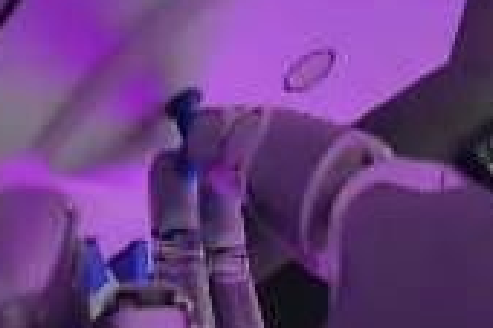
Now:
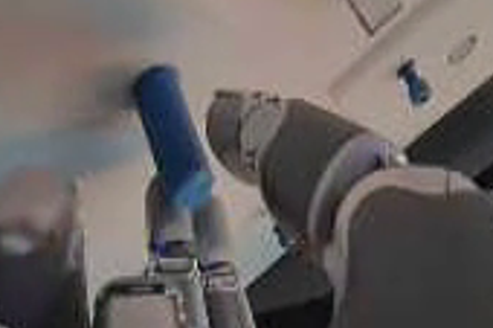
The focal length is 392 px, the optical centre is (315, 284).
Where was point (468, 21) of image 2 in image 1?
[315, 21]
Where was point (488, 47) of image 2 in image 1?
[367, 67]
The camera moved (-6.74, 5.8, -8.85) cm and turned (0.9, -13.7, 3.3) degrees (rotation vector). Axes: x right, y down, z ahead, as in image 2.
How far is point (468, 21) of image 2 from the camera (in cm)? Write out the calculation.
Same point in image 1: (315, 21)
Lens distortion: too large to triangulate
Estimated depth ≈ 20.6 cm
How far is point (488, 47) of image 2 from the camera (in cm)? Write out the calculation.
Same point in image 1: (367, 67)
Lens distortion: too large to triangulate
Estimated depth ≈ 25.5 cm
